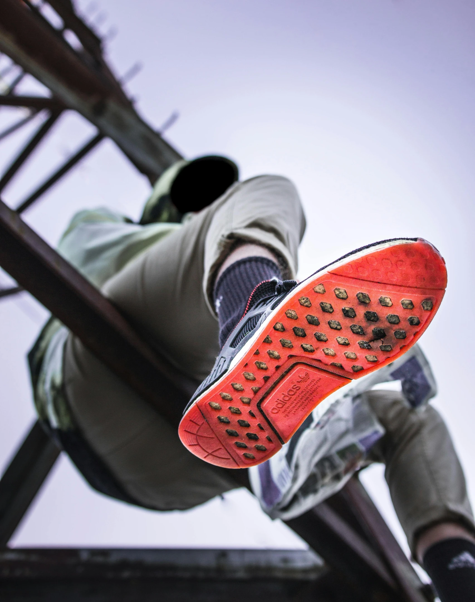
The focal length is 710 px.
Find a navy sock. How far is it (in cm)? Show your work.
Location: (239, 289)
Edges: (220, 346), (261, 257)
Size in the image = √((261 - 220)² + (346 - 257)²) = 98 px
Actual size ≈ 10.5 cm
Distance from the camera = focal length · actual size / size in the image = 710 · 10.5 / 98 = 76.1 cm
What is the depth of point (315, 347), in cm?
68.4
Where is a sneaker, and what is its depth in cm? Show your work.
Location: (310, 347)
Edges: (186, 446), (436, 249)
Size in the image = √((436 - 186)² + (446 - 249)²) = 318 px
Actual size ≈ 30.5 cm
Distance from the camera = focal length · actual size / size in the image = 710 · 30.5 / 318 = 68.1 cm
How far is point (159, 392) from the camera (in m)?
1.003
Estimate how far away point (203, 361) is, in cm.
98.9
